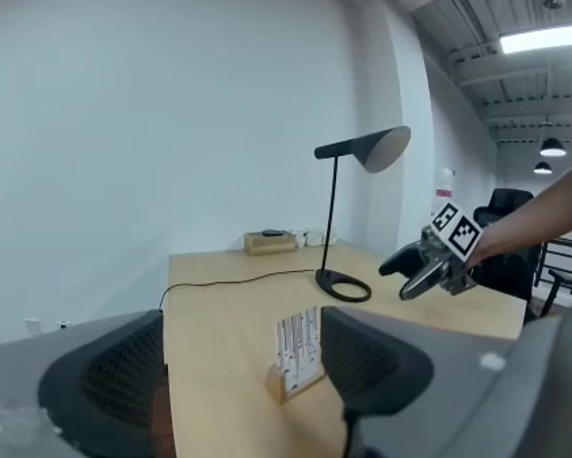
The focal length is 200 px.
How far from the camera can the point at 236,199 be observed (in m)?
0.925

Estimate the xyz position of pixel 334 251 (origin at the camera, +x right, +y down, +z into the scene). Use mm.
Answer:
(241, 112, 1045)

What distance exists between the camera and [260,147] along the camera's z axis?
0.933m

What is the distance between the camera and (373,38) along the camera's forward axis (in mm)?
1114

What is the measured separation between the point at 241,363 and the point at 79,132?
0.987 meters

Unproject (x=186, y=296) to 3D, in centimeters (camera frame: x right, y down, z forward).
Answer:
(-27.1, 19.6, 52.0)

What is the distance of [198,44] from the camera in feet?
2.169

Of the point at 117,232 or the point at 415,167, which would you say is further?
the point at 415,167

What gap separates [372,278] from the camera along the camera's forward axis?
750 millimetres

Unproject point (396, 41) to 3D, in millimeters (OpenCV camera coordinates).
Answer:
(848, -1249, 1050)

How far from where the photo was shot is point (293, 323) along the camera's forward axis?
0.982 ft

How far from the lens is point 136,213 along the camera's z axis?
704 mm

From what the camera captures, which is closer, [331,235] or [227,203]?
[227,203]

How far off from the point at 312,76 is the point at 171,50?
772 mm

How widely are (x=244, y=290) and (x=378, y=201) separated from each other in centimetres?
112.4

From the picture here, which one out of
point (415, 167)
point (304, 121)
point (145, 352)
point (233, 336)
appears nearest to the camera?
point (145, 352)

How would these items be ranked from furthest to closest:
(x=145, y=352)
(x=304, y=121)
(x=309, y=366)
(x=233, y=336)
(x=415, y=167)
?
(x=415, y=167), (x=304, y=121), (x=233, y=336), (x=309, y=366), (x=145, y=352)

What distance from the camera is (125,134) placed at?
0.609m

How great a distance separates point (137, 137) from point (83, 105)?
0.950 ft

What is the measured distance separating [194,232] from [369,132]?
1.290 m

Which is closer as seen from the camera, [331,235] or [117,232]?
[117,232]

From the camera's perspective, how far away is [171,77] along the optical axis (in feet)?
2.119

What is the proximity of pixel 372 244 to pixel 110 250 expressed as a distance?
1.528 metres
